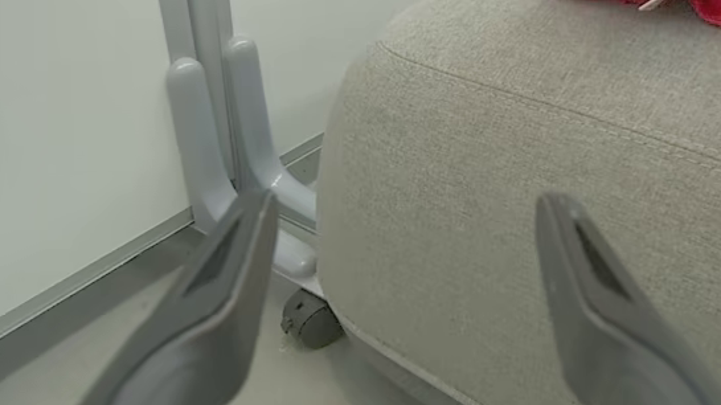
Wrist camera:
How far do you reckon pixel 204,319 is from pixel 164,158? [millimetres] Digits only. 585
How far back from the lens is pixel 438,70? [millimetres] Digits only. 384
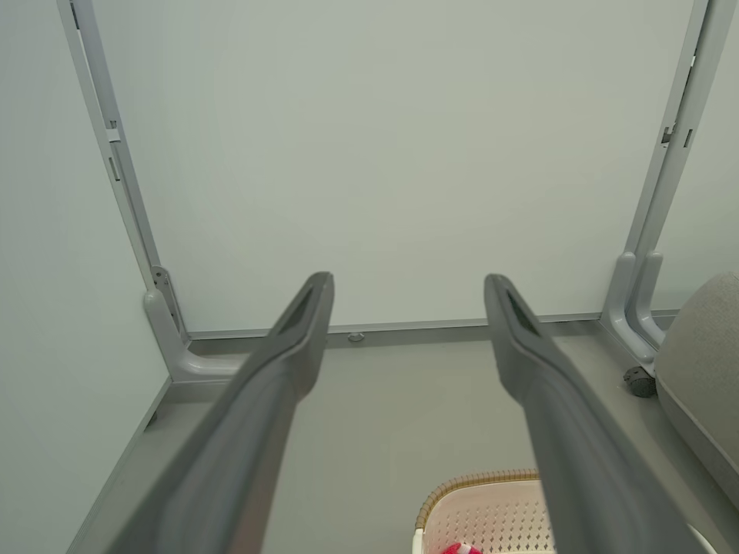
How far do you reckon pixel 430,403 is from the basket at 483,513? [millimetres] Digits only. 280
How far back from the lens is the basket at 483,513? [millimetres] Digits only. 465
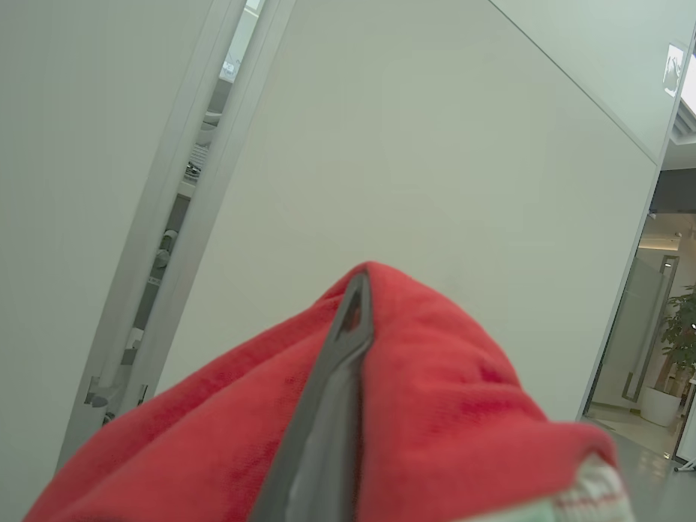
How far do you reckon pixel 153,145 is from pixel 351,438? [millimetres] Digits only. 482
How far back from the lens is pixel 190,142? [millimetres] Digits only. 464
